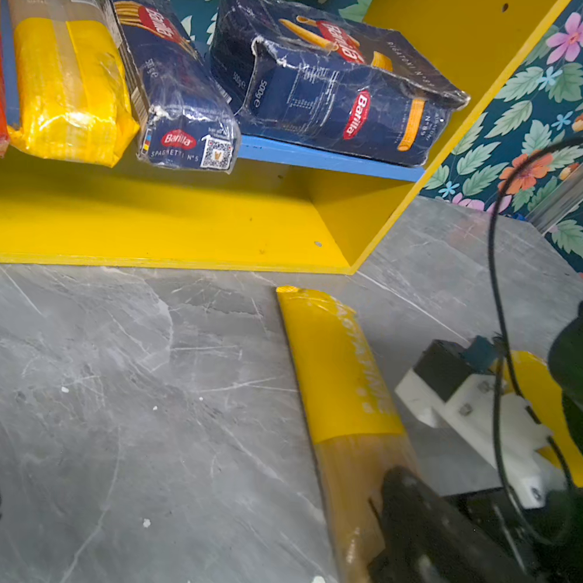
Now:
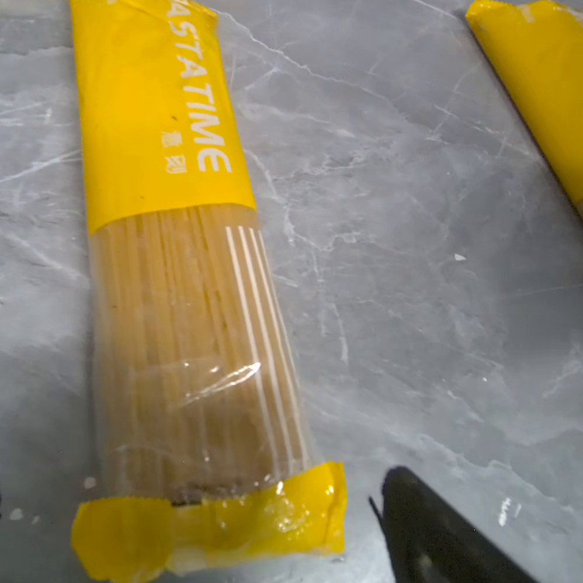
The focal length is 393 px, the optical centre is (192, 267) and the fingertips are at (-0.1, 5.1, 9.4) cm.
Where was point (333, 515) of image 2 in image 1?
out of view
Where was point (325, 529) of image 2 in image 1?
out of view
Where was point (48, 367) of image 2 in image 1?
[246, 519]
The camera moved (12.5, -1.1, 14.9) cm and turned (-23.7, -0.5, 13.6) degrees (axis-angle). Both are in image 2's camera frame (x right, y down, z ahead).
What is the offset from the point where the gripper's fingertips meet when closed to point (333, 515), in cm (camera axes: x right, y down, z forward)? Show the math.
In image 1: out of view, so can't triangulate
Depth by eye ≈ 13.0 cm
Right of the camera ≈ 4.7 cm
Down from the camera ≈ 7.7 cm
Offset = (right, down, depth) - fingertips = (4.7, 7.7, 13.0) - (-0.1, 5.1, 9.4) = (4.8, 2.6, 3.6) cm
If I closed now, would that point be between the fingertips? no
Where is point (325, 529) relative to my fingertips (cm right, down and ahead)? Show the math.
In image 1: out of view, so can't triangulate
Depth by eye ≈ 12.9 cm
Right of the camera ≈ 4.4 cm
Down from the camera ≈ 8.1 cm
Offset = (right, down, depth) - fingertips = (4.4, 8.1, 12.9) - (-0.1, 5.1, 9.4) = (4.5, 3.0, 3.5) cm
If I closed now, would that point be between the fingertips? no
